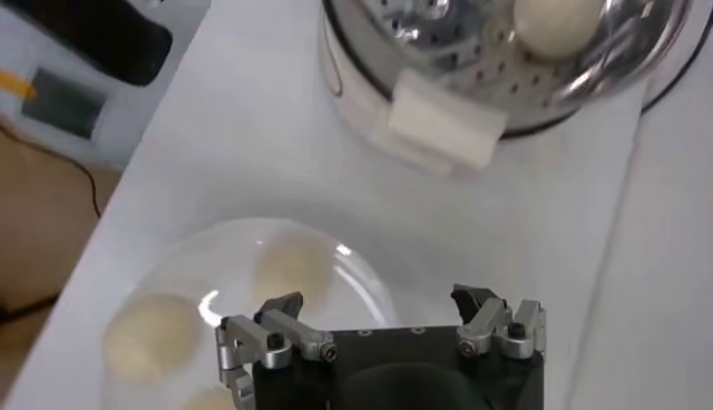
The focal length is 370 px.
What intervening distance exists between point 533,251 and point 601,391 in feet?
0.62

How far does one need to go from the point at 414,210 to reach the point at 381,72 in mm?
208

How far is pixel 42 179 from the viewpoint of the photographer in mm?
1102

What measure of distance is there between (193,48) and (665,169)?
625 mm

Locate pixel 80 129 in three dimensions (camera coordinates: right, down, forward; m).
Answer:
(-0.677, -0.192, 0.885)

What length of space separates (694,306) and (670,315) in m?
0.04

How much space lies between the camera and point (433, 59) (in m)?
0.32

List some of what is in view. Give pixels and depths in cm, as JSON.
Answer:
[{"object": "plate", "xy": [168, 269], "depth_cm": 39.0}]

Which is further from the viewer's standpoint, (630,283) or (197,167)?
(630,283)

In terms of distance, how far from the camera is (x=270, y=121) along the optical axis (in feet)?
1.47

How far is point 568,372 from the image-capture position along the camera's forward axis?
472 mm

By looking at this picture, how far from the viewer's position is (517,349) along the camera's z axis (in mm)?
146

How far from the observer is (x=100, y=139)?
0.89 meters

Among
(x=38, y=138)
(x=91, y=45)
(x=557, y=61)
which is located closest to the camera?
(x=557, y=61)

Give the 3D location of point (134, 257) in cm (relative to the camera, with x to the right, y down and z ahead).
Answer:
(-24.8, 5.3, 40.1)

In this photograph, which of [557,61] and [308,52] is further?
[308,52]

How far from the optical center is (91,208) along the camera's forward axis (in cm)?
111.5

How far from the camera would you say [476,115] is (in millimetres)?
272
